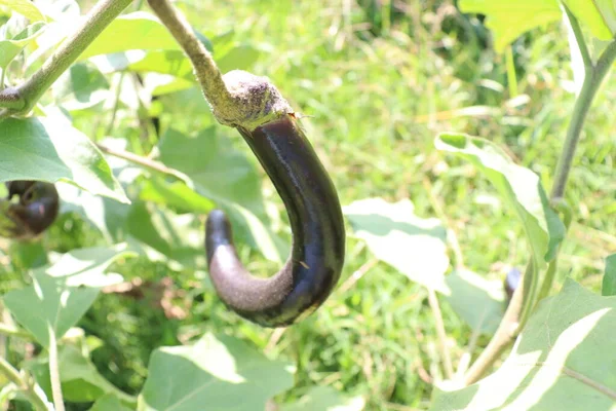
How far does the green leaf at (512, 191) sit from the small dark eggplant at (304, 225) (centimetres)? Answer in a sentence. The straight-line distance between the small dark eggplant at (304, 225) and the green leaf at (512, 191) is 14.3 cm.
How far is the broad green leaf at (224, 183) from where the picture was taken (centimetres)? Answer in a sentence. Seen from the camera, the broad green leaf at (224, 183) lies at a depth of 101.0 cm.
